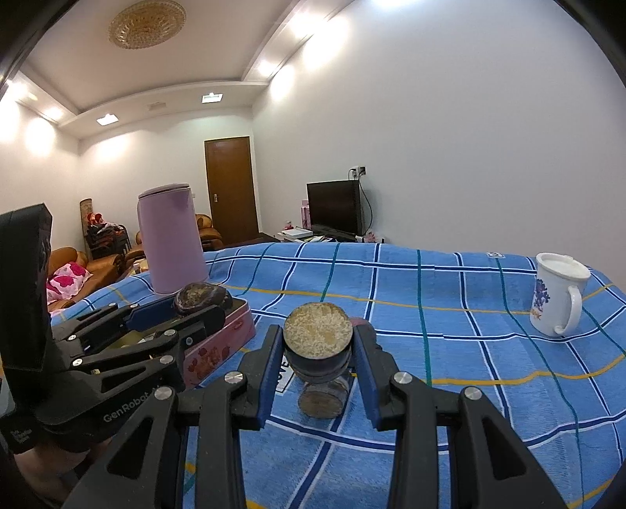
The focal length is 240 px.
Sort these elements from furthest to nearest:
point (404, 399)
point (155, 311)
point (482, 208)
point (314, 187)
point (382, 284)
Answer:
point (314, 187) > point (482, 208) > point (382, 284) > point (155, 311) > point (404, 399)

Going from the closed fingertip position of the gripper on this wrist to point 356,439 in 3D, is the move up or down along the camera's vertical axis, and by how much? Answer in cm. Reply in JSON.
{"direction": "down", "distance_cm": 9.6}

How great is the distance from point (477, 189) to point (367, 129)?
100.1cm

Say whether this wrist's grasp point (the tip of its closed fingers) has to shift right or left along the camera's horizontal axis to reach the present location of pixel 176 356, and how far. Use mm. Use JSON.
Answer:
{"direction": "left", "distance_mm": 72}

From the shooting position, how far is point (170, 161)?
11.149 feet

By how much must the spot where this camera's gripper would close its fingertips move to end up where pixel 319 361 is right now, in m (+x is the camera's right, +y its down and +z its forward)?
(0.000, 0.006, -0.022)

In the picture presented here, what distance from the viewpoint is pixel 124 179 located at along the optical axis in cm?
300.7

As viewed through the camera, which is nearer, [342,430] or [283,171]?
[342,430]

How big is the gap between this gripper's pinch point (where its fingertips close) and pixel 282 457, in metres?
0.109

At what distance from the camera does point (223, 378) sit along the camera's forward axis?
2.97 inches

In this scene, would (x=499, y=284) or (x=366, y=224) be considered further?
(x=366, y=224)

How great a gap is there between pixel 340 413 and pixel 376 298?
218 mm

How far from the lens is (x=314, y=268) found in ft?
1.462

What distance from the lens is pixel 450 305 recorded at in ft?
1.082

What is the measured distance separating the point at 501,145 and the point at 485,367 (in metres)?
1.248

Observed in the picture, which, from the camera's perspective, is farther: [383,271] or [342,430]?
[383,271]

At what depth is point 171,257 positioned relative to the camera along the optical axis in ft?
1.372

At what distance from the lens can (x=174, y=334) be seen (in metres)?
0.114

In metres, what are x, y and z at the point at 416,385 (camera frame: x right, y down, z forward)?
(0.034, 0.040, 0.070)

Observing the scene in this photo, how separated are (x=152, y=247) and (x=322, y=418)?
17.40 inches

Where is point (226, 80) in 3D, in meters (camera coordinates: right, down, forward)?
(-1.385, -2.926, 2.661)

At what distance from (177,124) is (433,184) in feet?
14.254

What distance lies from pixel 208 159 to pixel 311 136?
2446 millimetres

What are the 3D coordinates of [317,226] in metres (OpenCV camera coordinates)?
(0.019, -0.431, 2.367)

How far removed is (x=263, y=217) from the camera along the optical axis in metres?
4.237

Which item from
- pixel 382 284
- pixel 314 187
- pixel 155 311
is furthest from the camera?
pixel 314 187

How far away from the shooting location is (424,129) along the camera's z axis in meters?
1.220
